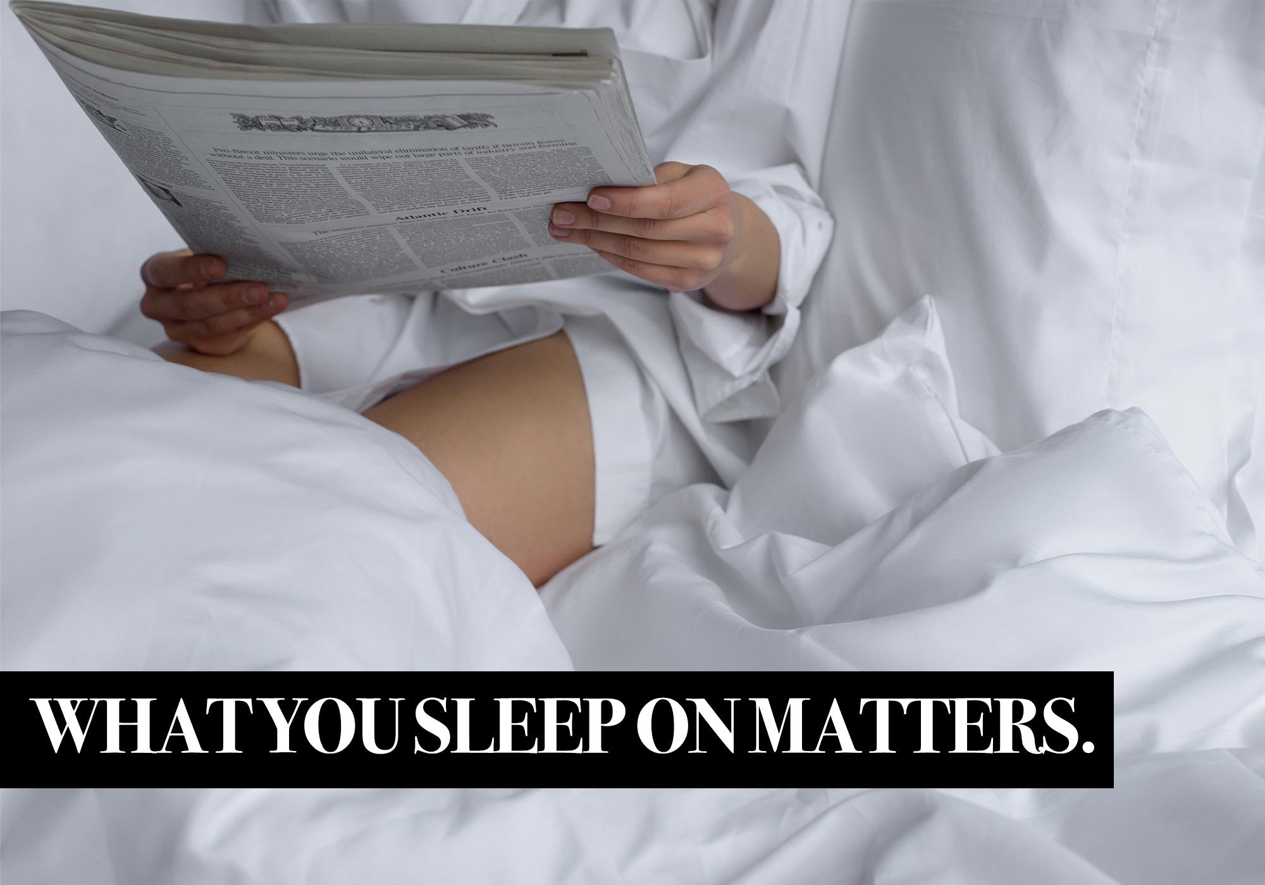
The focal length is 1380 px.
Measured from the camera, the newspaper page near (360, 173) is 852 mm away.
